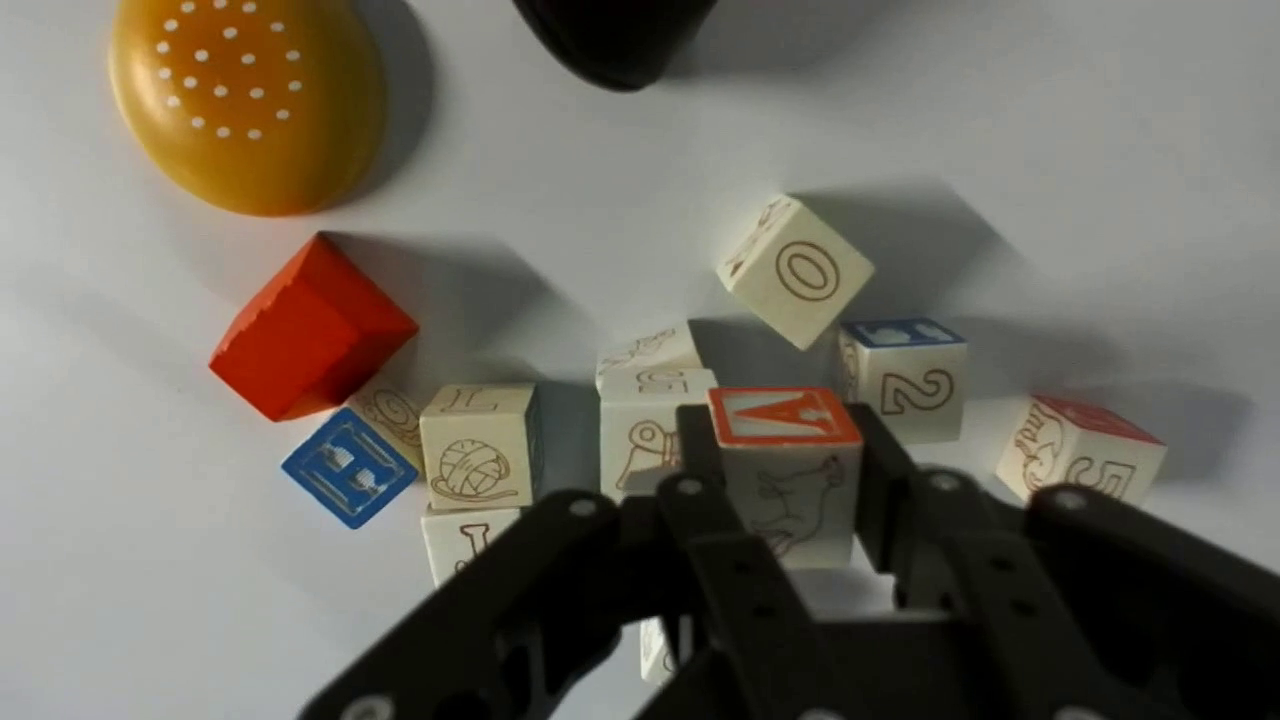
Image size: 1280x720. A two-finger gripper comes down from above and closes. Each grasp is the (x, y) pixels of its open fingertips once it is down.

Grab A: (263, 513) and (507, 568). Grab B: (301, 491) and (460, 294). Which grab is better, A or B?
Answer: B

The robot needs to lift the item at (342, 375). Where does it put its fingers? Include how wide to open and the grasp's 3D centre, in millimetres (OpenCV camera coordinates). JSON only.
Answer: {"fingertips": [[279, 440], [526, 514]], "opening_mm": 83, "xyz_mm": [-78, 37, 241]}

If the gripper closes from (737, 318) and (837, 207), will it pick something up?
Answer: Yes

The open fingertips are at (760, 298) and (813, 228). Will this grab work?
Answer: No

